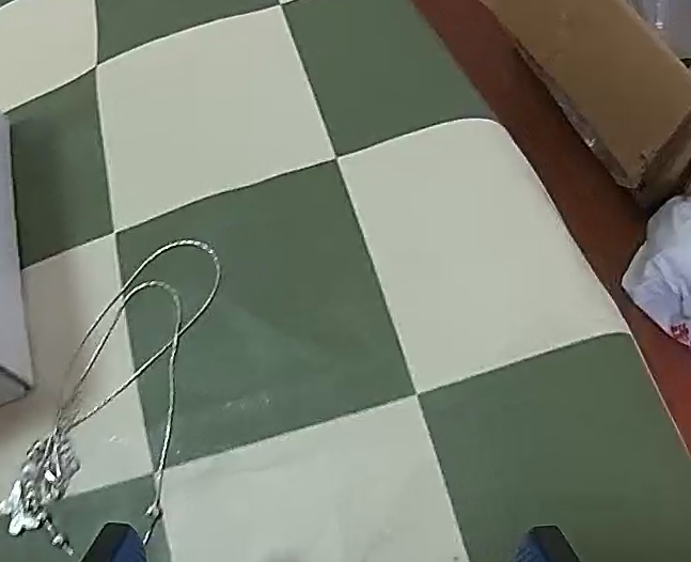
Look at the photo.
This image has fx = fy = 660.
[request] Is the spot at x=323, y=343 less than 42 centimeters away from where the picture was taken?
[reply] yes
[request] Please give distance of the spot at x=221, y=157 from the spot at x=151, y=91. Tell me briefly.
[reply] ~4.6 centimeters
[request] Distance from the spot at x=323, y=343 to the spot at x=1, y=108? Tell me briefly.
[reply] Best guess: 17.1 centimeters.
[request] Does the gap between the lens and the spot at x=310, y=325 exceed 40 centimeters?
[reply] no
